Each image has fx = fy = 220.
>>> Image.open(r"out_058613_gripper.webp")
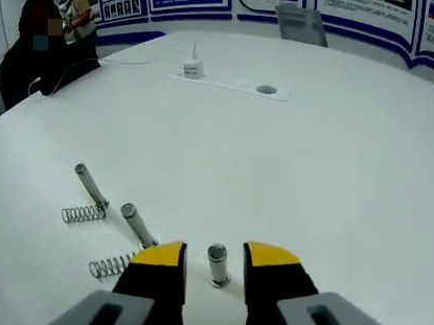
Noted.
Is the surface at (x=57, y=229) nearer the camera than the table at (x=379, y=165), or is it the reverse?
The surface at (x=57, y=229)
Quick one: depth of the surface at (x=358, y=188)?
About 21.8cm
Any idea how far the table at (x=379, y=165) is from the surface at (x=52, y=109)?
About 65.3cm
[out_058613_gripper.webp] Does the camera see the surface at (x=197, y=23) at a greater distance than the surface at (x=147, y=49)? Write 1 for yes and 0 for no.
1
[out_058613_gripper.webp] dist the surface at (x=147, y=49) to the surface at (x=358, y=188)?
About 82.1cm
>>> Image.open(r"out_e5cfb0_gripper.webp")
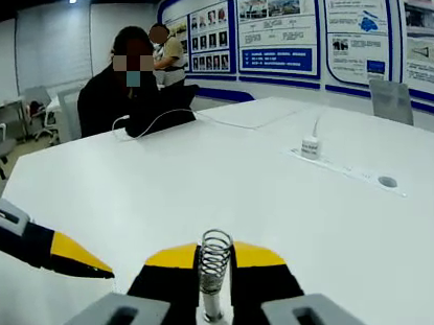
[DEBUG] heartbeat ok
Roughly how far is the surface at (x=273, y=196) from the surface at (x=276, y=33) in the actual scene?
About 241.1cm
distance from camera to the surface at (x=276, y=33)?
About 211.1cm
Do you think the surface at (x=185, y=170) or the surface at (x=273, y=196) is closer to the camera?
The surface at (x=273, y=196)
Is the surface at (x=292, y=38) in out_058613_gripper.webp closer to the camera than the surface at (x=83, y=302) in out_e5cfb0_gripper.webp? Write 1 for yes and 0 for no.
0
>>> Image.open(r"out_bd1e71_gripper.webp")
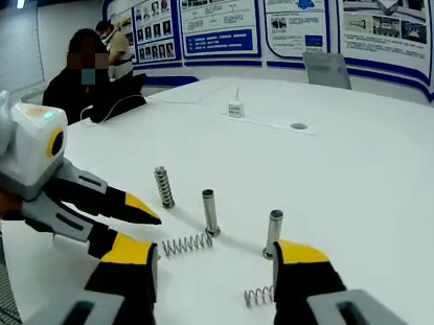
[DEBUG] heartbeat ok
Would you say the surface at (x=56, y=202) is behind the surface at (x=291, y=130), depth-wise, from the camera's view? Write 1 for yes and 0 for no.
0
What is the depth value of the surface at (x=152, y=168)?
About 37.2cm
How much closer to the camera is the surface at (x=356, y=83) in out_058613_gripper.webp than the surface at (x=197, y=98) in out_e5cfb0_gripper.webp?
333.4cm
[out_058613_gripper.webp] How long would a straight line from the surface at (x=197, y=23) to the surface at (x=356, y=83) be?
About 225.1cm
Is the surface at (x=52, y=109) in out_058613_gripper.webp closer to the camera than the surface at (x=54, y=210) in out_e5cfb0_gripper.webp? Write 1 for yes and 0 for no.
0
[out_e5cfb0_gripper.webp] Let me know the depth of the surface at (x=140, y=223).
About 26.2cm
